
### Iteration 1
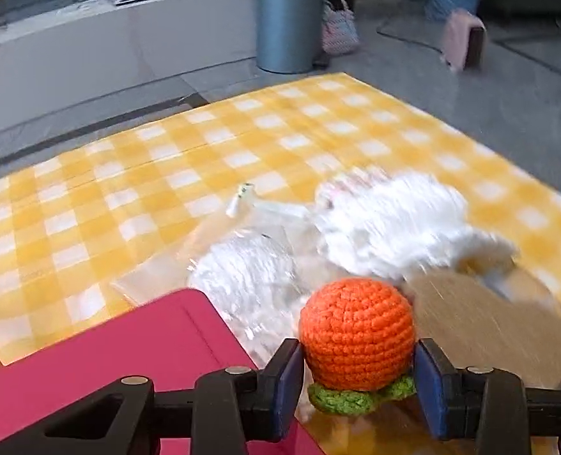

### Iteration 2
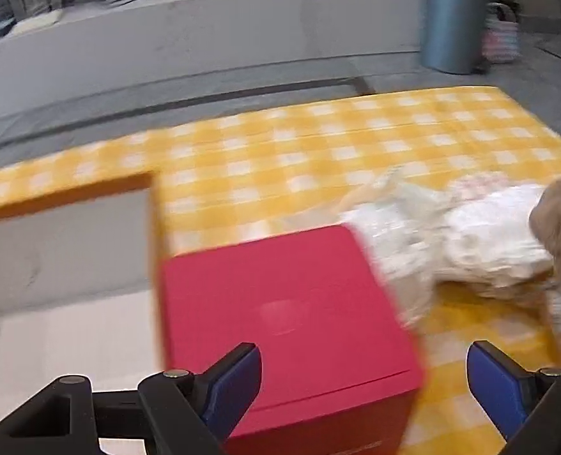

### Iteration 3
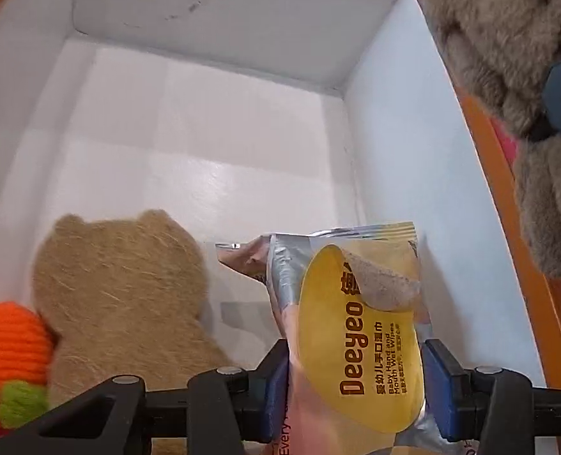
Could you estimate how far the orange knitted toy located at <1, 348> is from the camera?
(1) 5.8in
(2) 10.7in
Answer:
(1) 5.8in
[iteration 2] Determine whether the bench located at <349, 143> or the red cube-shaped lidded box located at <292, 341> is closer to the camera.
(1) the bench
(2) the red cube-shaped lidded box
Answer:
(2) the red cube-shaped lidded box
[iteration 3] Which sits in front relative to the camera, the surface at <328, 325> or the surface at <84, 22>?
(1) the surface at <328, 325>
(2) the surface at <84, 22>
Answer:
(1) the surface at <328, 325>
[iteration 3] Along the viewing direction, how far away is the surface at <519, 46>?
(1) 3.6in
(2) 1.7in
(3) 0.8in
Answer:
(1) 3.6in
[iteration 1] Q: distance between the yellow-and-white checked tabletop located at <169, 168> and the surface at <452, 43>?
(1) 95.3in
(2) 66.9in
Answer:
(2) 66.9in
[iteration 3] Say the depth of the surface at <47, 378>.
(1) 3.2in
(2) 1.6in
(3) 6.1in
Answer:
(3) 6.1in
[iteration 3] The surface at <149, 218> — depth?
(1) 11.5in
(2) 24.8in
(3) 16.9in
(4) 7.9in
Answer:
(4) 7.9in
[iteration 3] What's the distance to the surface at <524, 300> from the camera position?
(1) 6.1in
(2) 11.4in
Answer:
(1) 6.1in
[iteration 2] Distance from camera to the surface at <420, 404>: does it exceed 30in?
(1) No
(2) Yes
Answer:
(1) No
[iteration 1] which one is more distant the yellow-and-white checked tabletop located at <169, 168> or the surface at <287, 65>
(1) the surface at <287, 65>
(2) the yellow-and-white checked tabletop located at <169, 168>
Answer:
(1) the surface at <287, 65>
